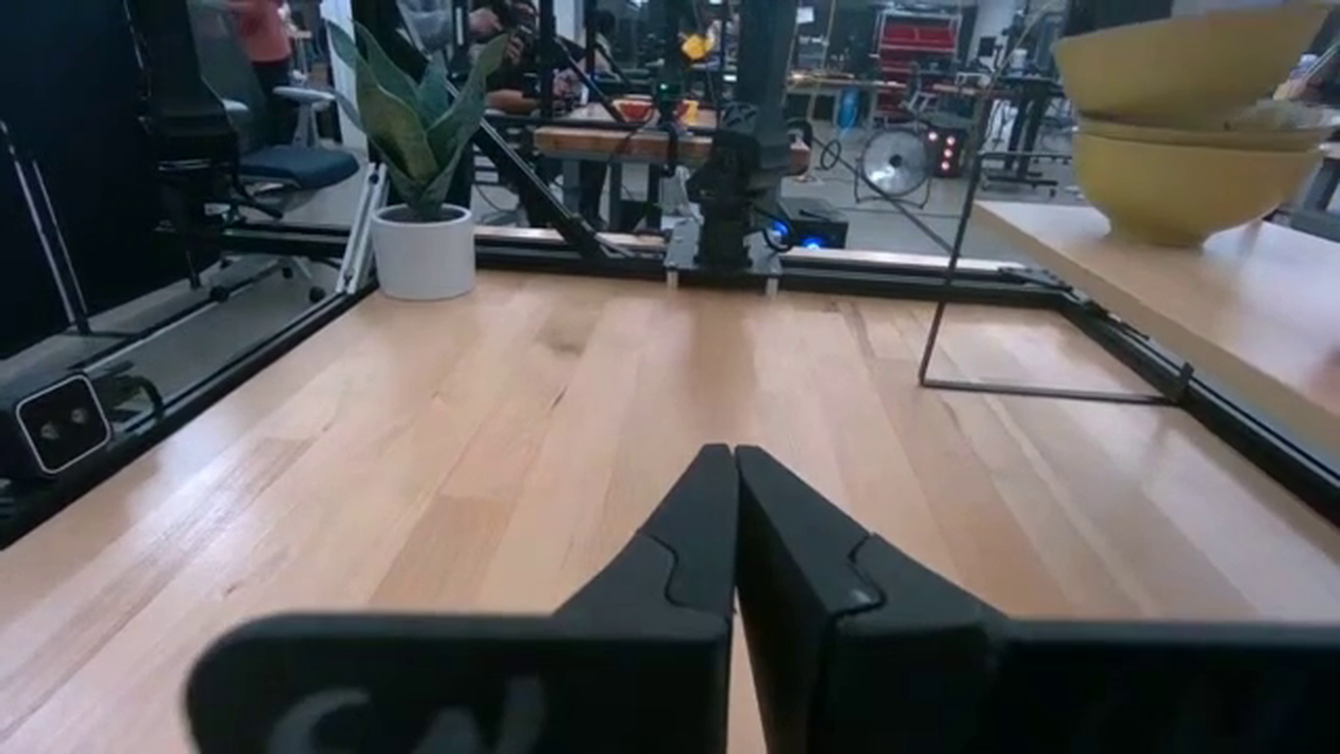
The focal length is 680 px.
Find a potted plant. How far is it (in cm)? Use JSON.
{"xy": [421, 126], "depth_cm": 60.5}
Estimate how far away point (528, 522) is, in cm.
39.3
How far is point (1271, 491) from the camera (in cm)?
46.5
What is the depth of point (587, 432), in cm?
48.2
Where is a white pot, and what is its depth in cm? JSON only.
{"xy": [426, 250], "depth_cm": 64.8}
